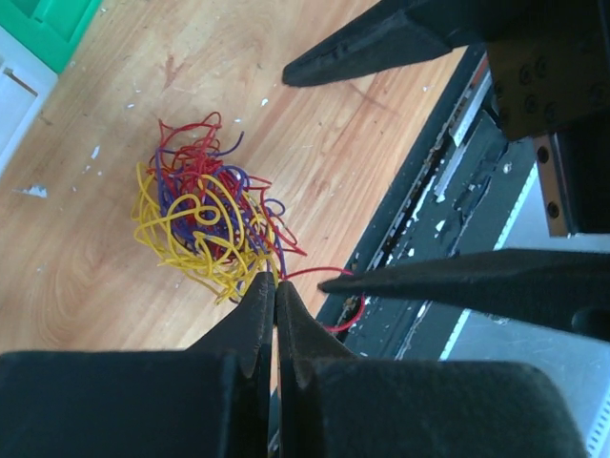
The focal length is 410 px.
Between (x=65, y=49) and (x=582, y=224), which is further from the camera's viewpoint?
(x=65, y=49)

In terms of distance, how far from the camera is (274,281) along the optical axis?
0.448ft

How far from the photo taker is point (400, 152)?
1.247 ft

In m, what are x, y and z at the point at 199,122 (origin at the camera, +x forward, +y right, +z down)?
(0.285, -0.074, -0.075)

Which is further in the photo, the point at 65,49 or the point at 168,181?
the point at 168,181

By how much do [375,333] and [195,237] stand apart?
0.22m

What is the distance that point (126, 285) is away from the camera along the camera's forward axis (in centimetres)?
27.0

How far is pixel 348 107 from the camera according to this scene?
13.67 inches

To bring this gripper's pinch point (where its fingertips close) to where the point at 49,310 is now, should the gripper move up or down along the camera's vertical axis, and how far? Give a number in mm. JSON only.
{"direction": "down", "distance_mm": 32}

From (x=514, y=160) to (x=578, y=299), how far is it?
0.40m

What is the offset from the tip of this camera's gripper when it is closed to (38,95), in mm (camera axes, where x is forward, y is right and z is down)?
(58, -129, -90)

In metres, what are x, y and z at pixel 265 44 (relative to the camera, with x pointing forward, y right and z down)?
(0.305, -0.030, -0.137)

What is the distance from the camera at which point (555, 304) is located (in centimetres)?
10.5

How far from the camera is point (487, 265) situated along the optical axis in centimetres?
12.4

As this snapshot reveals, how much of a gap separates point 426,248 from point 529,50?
282mm

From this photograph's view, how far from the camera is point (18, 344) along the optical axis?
0.24m

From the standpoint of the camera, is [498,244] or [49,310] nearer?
[49,310]

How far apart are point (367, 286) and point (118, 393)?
0.353ft

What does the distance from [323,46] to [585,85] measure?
0.08 m

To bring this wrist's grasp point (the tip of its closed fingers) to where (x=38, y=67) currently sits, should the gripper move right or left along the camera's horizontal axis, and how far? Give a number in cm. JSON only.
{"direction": "left", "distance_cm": 12.6}

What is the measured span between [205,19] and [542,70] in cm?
22.6

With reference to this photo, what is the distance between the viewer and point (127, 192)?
26.5 centimetres

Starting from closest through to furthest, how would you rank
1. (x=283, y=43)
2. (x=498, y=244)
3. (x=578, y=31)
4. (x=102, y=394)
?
(x=102, y=394), (x=578, y=31), (x=283, y=43), (x=498, y=244)

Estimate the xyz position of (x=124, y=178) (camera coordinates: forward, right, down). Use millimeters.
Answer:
(263, -119, -33)

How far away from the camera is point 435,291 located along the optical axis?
122 millimetres

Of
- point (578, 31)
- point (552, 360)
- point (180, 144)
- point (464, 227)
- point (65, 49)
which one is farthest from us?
point (552, 360)

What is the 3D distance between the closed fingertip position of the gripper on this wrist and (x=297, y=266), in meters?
0.19
